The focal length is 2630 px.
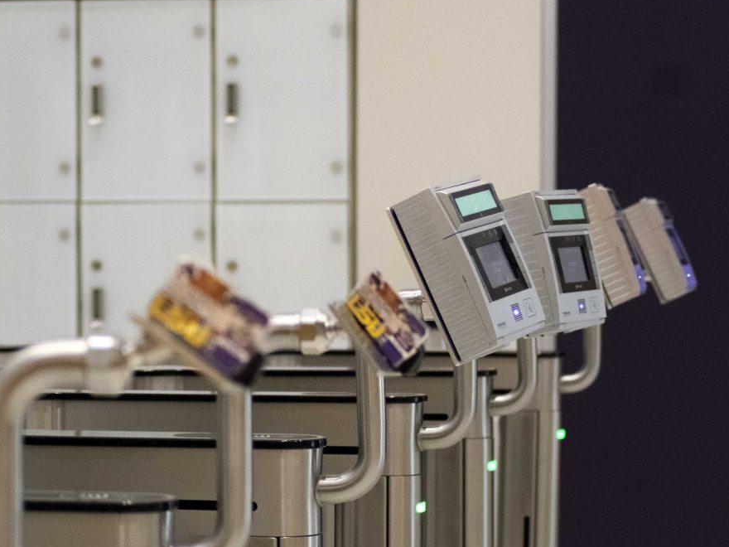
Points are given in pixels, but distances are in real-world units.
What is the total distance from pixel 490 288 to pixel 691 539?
5.94 metres

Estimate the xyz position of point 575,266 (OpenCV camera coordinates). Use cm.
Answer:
(44, -1, 543)

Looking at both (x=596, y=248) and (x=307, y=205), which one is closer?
(x=596, y=248)

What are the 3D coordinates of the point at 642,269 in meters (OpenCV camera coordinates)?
(0.77, -0.01, 7.28)

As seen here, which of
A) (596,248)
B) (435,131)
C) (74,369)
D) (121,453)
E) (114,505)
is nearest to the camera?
(74,369)

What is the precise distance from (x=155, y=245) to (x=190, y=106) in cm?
55

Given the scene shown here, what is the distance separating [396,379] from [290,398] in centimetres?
182

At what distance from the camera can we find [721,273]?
398 inches

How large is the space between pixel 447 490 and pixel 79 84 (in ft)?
13.2

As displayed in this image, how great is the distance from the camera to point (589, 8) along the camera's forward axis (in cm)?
1020

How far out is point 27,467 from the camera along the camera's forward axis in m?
4.10

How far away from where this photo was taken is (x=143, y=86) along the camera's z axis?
32.7 ft

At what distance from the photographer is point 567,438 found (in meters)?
10.2

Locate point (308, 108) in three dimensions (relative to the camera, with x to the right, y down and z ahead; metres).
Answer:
(-0.21, -0.62, 9.89)

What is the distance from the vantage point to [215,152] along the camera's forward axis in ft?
32.7

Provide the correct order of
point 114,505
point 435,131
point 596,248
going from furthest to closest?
point 435,131
point 596,248
point 114,505

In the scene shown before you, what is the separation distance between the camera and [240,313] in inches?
87.6

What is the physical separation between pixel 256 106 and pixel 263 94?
2.1 inches

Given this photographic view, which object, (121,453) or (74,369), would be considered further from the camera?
(121,453)

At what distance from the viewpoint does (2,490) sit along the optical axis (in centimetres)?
237

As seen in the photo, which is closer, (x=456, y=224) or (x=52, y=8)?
(x=456, y=224)

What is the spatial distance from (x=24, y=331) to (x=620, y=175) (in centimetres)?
237

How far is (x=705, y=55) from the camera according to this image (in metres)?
10.2
